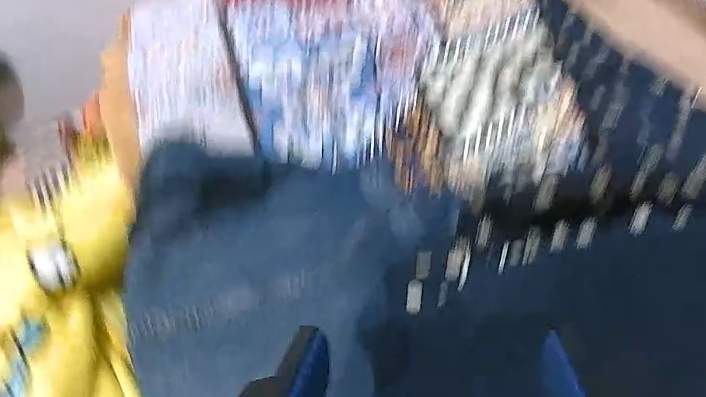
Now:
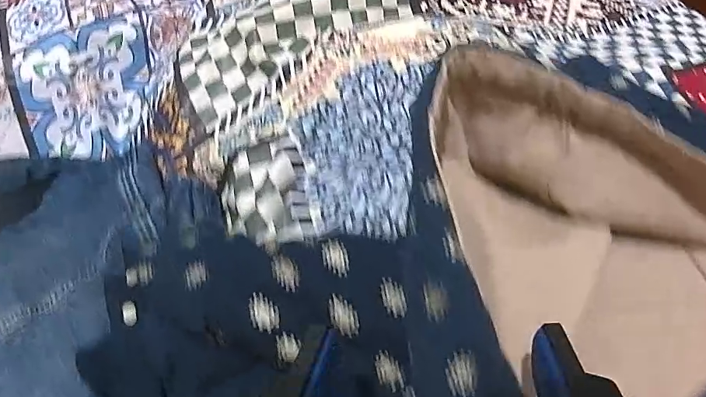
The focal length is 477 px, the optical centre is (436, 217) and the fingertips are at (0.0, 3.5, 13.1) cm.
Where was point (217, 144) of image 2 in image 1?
[470, 160]
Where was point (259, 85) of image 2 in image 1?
[508, 109]
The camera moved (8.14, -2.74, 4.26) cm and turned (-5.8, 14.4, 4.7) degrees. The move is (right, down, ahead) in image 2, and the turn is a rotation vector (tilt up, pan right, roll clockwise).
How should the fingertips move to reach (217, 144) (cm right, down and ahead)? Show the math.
In image 1: (470, 160)
Lens distortion: too large to triangulate
Depth by eye: about 29.3 cm
Right of the camera: about -14.7 cm
Down from the camera: about -4.9 cm
Offset = (right, down, depth) - fingertips = (-14.7, -4.9, 29.3) - (0.0, 3.5, 13.1) = (-14.7, -8.4, 16.2) cm
Between the fingers? no
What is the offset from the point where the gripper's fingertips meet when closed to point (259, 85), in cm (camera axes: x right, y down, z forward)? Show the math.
In image 1: (508, 109)
Lens distortion: too large to triangulate
Depth by eye: about 30.7 cm
Right of the camera: about -12.3 cm
Down from the camera: about -9.2 cm
Offset = (right, down, depth) - fingertips = (-12.3, -9.2, 30.7) - (0.0, 3.5, 13.1) = (-12.3, -12.7, 17.6) cm
Between the fingers? no
